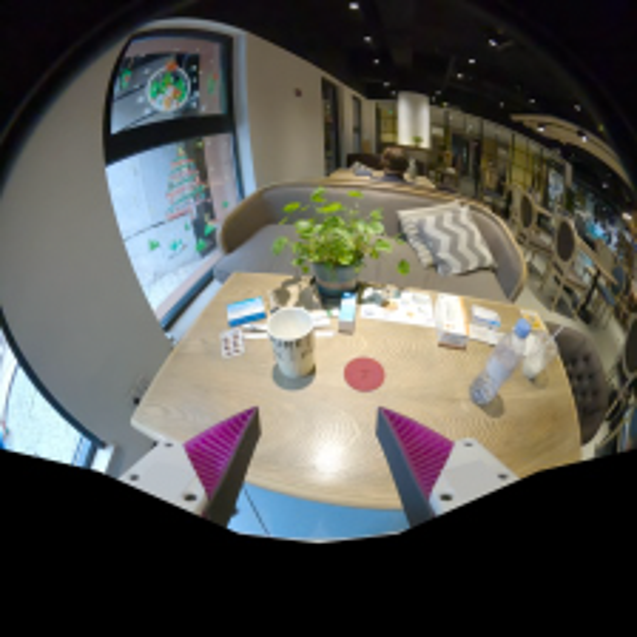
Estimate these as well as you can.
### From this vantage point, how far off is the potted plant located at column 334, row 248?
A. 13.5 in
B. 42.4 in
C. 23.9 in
C

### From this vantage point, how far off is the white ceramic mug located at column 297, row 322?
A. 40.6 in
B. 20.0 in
B

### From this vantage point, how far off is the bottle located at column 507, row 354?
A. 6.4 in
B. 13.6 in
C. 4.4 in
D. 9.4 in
B

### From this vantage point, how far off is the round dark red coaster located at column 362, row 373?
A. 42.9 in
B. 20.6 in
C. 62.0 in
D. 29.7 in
B

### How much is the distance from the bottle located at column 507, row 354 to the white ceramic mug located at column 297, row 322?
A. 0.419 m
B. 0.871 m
A

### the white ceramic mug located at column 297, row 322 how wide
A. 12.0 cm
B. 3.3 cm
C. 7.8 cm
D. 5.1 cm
C

